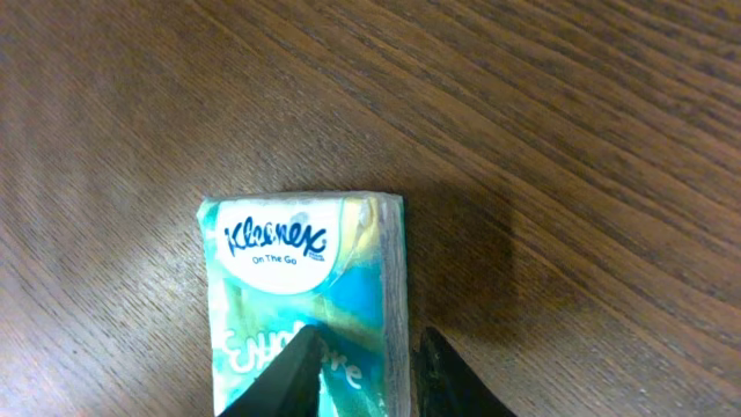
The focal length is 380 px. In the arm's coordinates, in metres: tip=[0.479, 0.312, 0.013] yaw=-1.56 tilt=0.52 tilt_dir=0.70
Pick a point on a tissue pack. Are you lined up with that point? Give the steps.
Tissue pack: at (303, 289)
Spot straight below the gripper: (366, 345)
Error right in the image ~ -0.012 m
Error up in the image ~ 0.016 m
Image right, in the arm's axes = (cos(yaw), sin(yaw)) = (cos(-1.56), sin(-1.56)) = (0.011, -1.000)
Image up, in the arm's axes = (-sin(yaw), cos(yaw)) = (1.000, 0.011)
Move = error right * image right + error up * image up = -0.012 * (0.011, -1.000) + 0.016 * (1.000, 0.011) = (0.016, 0.012) m
Goal = tip + move = (0.479, 0.312) + (0.016, 0.012) = (0.495, 0.324) m
Length of the move = sqrt(0.016**2 + 0.012**2) = 0.02000 m
Lined up (within 0.02 m)? 0.02000 >= 0.02, so no
